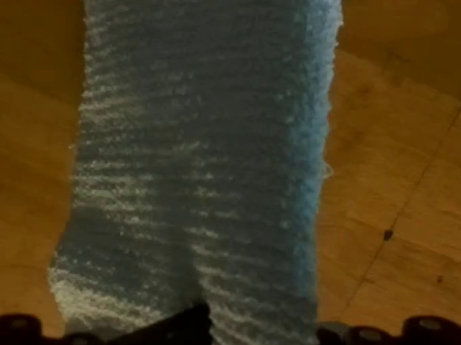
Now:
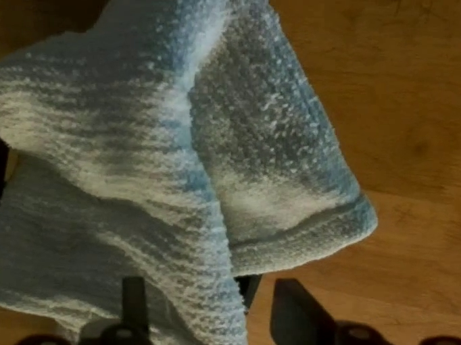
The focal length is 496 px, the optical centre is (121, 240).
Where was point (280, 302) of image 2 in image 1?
on the gripper
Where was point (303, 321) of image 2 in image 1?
on the gripper
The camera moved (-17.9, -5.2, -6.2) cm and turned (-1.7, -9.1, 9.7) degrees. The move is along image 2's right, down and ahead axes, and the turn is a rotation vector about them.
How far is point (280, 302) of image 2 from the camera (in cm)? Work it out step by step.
Match in image 1: it moves with the camera, so can't triangulate
Estimated depth ≈ 16.1 cm
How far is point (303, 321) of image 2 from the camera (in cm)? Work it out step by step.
Match in image 1: it moves with the camera, so can't triangulate
Estimated depth ≈ 14.1 cm
